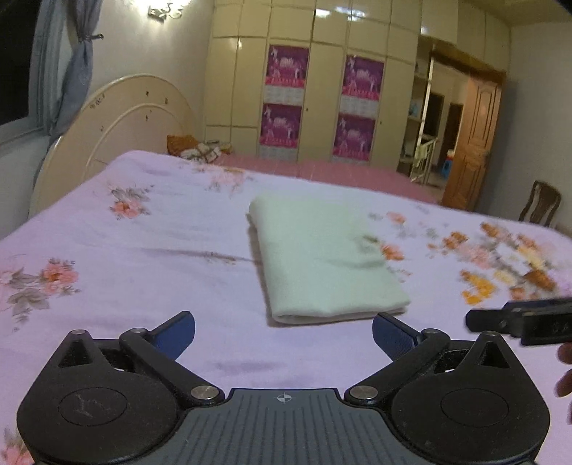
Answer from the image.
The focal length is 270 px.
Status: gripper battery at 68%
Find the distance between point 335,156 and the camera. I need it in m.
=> 2.68 m.
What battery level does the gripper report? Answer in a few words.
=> 68%
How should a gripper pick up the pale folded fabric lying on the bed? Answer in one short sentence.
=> Pinch a folded edge gently and lift slowly so it stays folded.
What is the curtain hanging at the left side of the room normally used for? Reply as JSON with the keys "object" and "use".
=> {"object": "curtain", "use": "covering a window to block light and give privacy"}
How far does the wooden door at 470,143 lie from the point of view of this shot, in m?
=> 2.75 m.
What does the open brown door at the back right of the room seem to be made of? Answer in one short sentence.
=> It seems to be made of wood.
